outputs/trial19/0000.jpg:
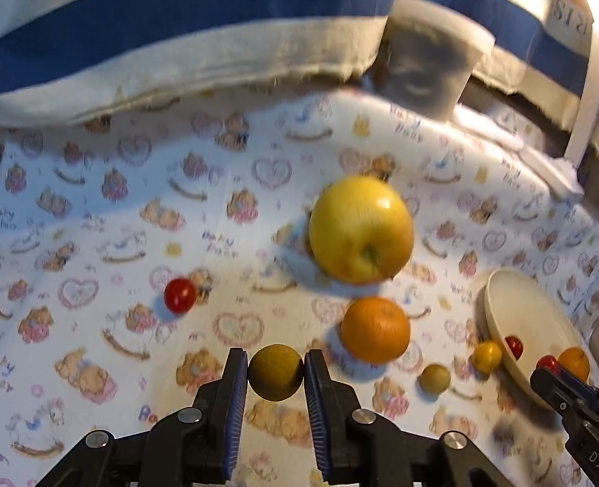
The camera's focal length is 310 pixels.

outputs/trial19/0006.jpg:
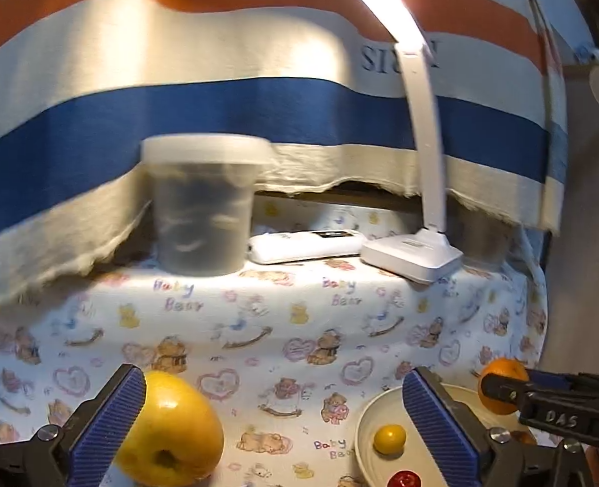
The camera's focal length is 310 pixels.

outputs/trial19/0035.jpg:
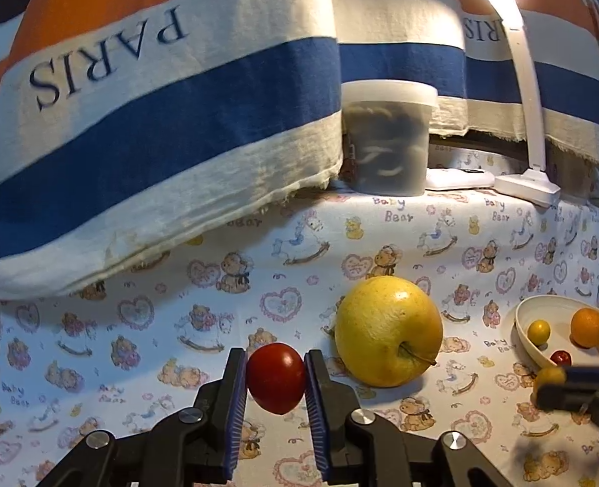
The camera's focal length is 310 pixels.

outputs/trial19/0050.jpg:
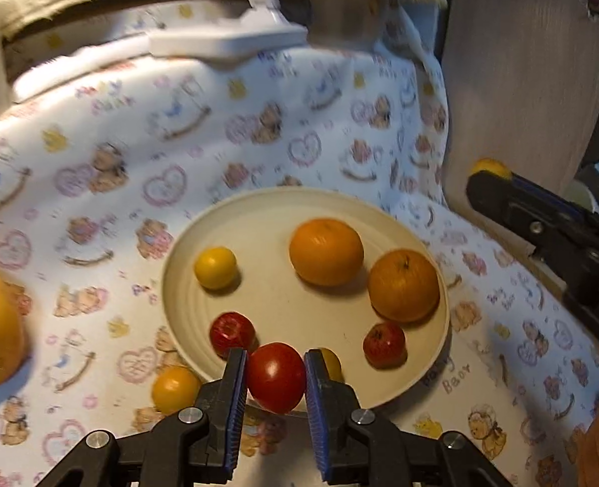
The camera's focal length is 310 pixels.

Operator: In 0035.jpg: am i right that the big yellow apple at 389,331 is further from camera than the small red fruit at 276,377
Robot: yes
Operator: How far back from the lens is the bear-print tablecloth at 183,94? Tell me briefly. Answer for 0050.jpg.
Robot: 0.183 metres or so.
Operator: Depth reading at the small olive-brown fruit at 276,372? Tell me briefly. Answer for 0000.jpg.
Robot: Around 0.107 metres.
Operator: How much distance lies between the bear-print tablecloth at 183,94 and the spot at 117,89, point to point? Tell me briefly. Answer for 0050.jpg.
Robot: 0.047 metres or so.
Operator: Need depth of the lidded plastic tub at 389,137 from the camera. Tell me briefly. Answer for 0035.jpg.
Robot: Roughly 0.260 metres.
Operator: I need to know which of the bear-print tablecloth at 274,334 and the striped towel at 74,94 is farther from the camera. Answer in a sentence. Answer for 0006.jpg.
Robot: I'd go with the bear-print tablecloth.
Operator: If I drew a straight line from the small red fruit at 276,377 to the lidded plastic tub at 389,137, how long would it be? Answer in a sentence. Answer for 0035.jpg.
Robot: It comes to 0.233 metres.
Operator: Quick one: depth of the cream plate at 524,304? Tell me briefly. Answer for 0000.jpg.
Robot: Depth: 0.312 metres.
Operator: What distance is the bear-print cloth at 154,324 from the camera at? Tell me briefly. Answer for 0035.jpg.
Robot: Close to 0.244 metres.
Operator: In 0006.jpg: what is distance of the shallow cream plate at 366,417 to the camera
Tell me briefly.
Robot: Close to 0.248 metres.
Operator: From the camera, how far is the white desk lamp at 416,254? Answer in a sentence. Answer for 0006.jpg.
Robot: Its depth is about 0.285 metres.
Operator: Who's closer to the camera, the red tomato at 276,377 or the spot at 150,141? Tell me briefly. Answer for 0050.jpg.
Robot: the red tomato at 276,377
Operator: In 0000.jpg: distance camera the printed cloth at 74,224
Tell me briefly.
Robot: About 0.245 metres.
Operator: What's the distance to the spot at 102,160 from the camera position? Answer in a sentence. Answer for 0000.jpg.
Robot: I'd say 0.246 metres.
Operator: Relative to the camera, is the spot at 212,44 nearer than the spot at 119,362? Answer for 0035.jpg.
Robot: yes
